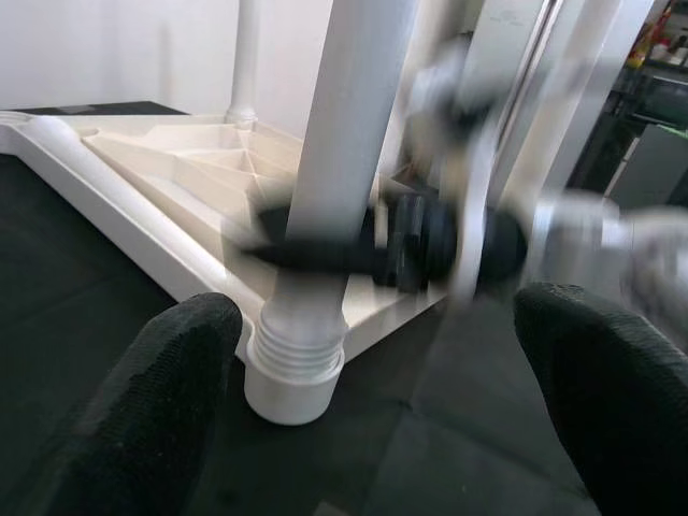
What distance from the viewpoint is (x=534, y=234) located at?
0.749 feet

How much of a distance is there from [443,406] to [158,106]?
2.435ft

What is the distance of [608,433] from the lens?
0.230 feet

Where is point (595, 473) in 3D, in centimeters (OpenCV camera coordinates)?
(4.2, 3.6, 7.4)

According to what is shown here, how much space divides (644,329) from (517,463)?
0.230 metres

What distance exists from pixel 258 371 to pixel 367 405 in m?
0.077

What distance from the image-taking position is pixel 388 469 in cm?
23.9

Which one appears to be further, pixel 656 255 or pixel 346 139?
pixel 656 255

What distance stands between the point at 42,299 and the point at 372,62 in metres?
0.263

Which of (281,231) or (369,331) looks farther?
(369,331)

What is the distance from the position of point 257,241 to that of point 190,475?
5.72 inches

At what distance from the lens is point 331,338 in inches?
9.44

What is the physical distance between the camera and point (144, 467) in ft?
0.198

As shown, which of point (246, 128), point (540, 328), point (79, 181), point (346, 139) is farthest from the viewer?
point (246, 128)

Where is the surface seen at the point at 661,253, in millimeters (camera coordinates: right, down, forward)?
(168, -3, 231)

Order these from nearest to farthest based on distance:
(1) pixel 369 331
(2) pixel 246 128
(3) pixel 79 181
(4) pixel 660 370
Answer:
(4) pixel 660 370
(1) pixel 369 331
(3) pixel 79 181
(2) pixel 246 128

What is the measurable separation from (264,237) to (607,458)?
0.168 m

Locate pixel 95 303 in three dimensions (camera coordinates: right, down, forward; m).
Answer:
(-0.173, 0.031, 0.299)

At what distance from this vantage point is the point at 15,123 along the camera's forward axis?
47.3cm

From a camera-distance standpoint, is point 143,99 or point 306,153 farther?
point 143,99

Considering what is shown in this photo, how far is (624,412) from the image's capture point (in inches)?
2.64

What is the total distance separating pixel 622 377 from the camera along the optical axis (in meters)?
0.067

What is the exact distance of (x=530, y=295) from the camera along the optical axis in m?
0.096
